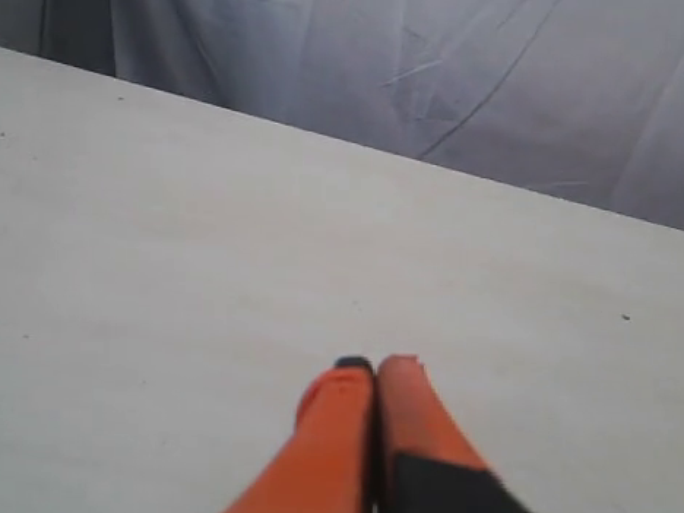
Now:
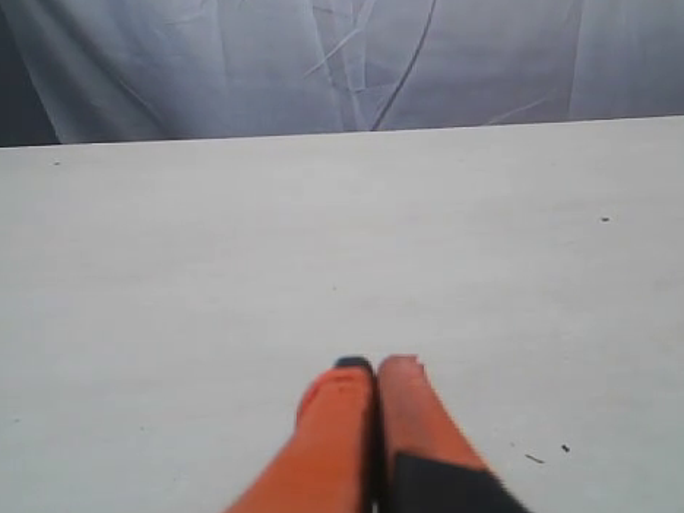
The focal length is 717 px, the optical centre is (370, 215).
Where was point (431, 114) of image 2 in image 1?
[479, 162]
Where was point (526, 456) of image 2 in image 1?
out of view
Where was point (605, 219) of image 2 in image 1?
[626, 318]
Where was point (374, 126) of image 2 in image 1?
[422, 156]
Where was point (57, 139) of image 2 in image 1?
[115, 71]
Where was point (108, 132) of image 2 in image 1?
[166, 80]
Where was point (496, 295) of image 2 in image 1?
[509, 359]
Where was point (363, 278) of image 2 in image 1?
[387, 302]
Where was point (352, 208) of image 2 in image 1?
[391, 230]
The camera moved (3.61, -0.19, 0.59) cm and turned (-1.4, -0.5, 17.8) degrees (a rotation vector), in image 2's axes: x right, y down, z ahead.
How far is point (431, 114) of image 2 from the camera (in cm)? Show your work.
Match in image 1: (479, 162)
Lens distortion: small
Without the rotation = (479, 162) rotated by (1.4, 0.5, -17.8) degrees = (461, 113)
Parallax in x = 461 - 431 = 30 px
Pixels from centre = 461 - 370 = 91 px
Depth = (focal length * move right - pixels from centre * move ahead) / parallax = (717 * 3.61 - 91 * 0.59) / 30 = (2588.37 - 53.69) / 30 = 2534.68 / 30 = 84.5 cm
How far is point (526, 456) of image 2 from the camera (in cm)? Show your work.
Match in image 1: out of view, so can't triangulate
Depth by eye: about 35.2 cm
